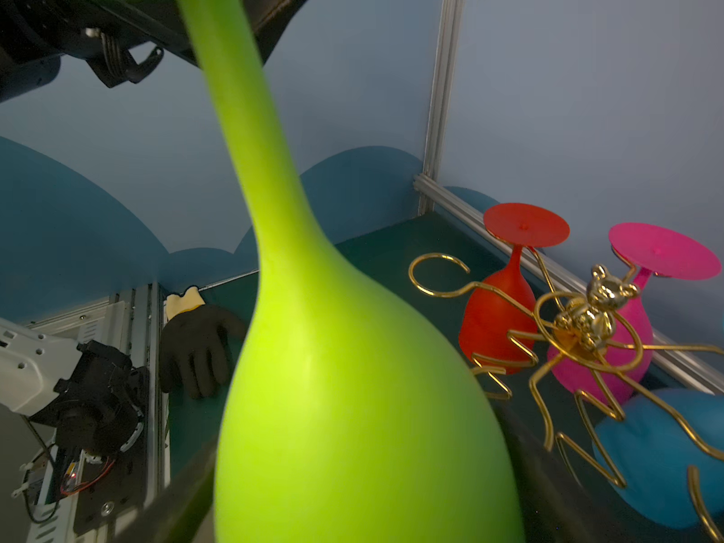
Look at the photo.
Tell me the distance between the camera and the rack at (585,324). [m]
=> 0.210
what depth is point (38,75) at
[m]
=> 0.182
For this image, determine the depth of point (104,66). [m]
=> 0.189
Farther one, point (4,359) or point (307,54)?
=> point (307,54)
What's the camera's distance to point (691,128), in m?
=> 0.385
